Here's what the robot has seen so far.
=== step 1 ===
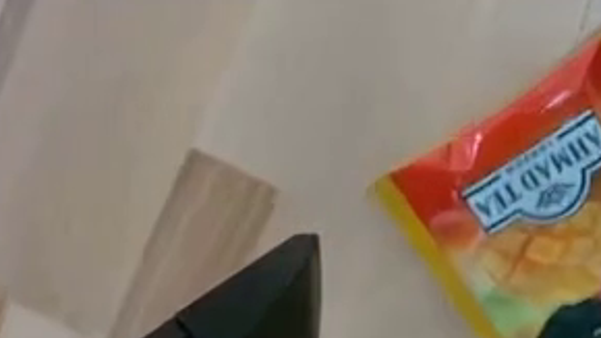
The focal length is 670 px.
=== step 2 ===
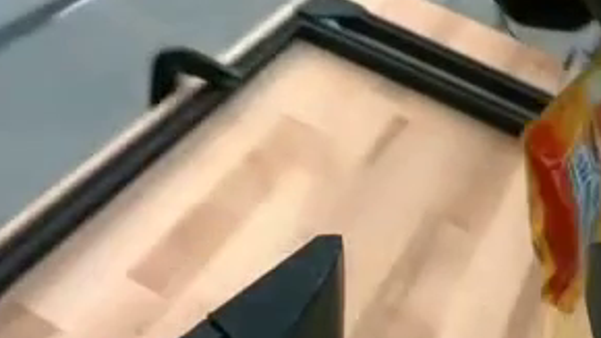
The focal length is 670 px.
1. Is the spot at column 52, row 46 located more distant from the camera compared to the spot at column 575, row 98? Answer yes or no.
Yes
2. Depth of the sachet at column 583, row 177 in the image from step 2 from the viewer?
From the lens, the sachet at column 583, row 177 in the image from step 2 is about 162 mm away.
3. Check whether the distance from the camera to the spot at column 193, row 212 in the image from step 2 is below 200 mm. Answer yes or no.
No
